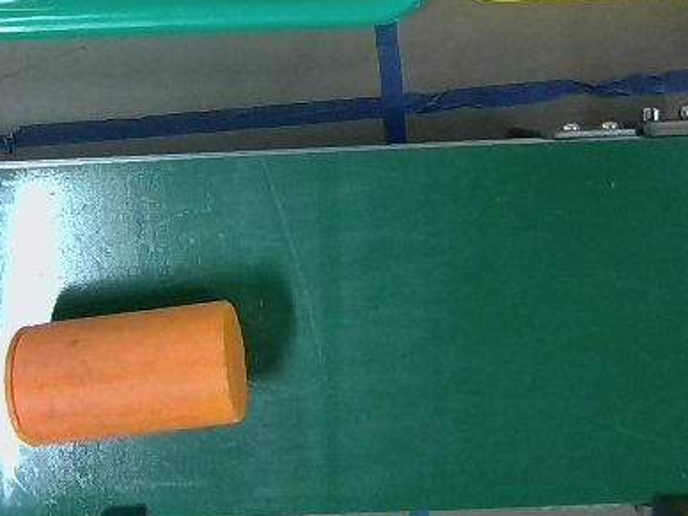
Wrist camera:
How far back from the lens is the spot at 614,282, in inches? It's about 12.8 inches away.
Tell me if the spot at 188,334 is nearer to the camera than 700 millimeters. Yes
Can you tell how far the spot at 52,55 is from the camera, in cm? I'd estimate 37.4 centimeters.
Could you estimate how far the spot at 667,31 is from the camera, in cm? The spot at 667,31 sits about 37.0 centimeters away.
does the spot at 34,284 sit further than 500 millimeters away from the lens No
